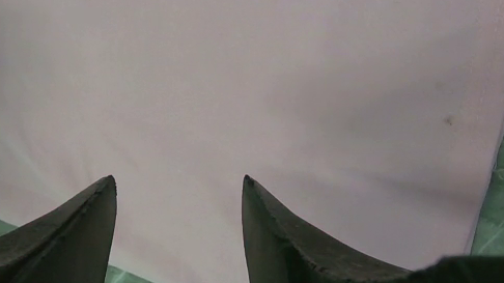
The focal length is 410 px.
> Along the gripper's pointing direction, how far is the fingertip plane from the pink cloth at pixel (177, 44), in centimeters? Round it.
11cm from the fingertips.
